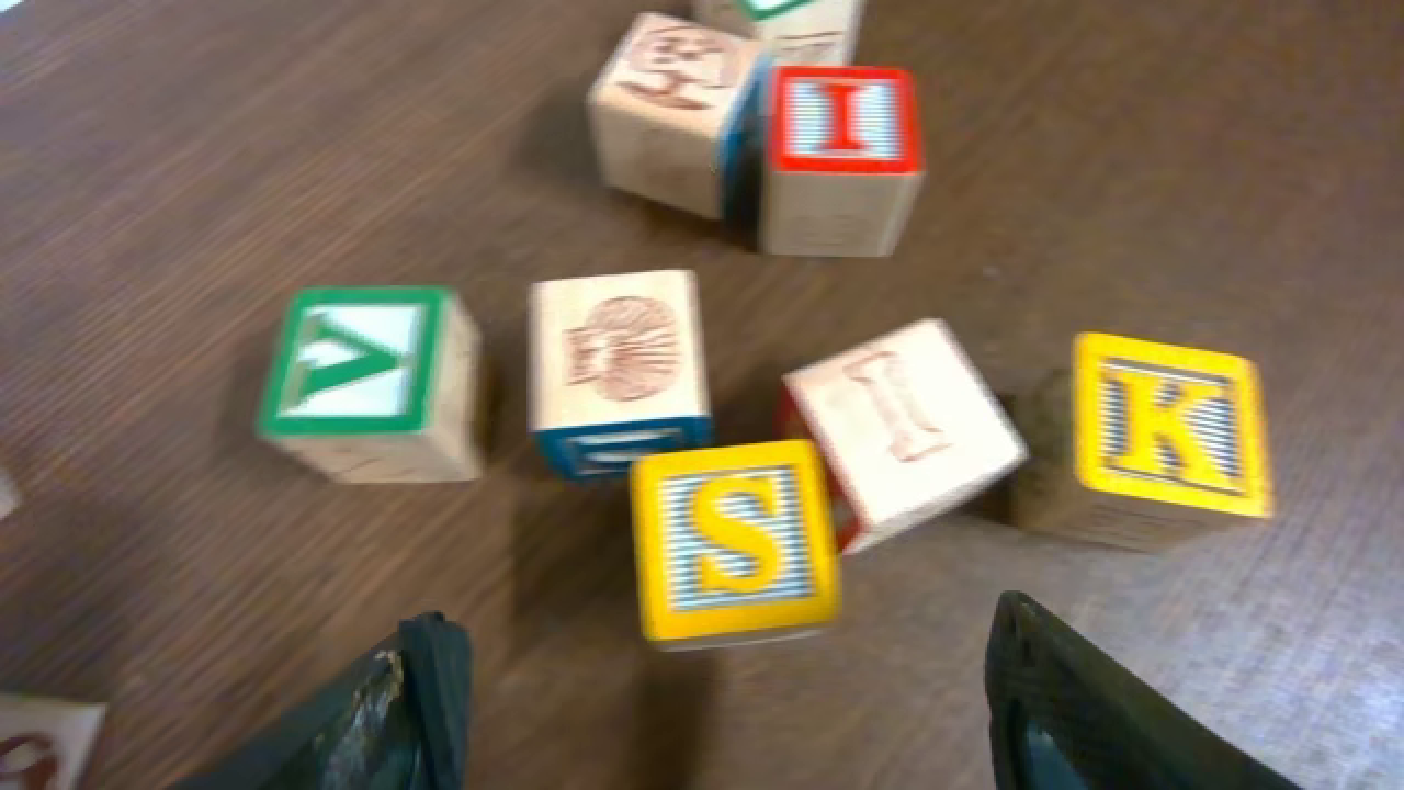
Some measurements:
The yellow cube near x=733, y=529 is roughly 0.03 meters across.
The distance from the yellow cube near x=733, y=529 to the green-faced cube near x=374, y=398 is 0.07 meters.
